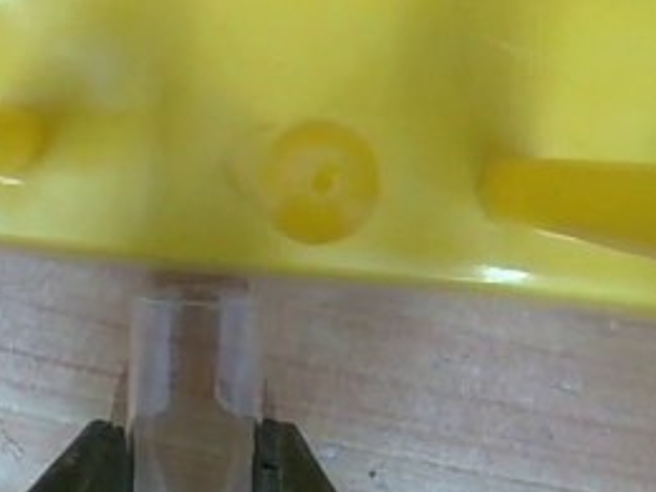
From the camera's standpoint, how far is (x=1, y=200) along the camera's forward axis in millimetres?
135

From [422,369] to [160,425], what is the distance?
38 mm

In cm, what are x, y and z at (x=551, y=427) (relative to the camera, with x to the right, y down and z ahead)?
(3.2, 2.6, 15.8)

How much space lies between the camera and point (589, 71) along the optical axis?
14.1 cm

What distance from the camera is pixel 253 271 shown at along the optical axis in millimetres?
143

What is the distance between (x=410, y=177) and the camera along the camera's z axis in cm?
14.0

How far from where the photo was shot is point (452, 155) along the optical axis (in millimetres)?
140

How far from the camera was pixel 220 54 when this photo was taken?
13.6 centimetres

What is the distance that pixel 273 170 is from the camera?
0.237 feet

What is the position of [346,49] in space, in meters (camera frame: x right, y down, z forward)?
(0.002, -0.024, 0.138)

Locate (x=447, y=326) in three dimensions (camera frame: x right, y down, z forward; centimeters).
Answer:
(1.6, 1.2, 15.5)

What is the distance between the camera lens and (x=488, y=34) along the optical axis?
13.9 cm

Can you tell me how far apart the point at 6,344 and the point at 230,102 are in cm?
4.7

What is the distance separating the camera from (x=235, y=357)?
0.497 ft
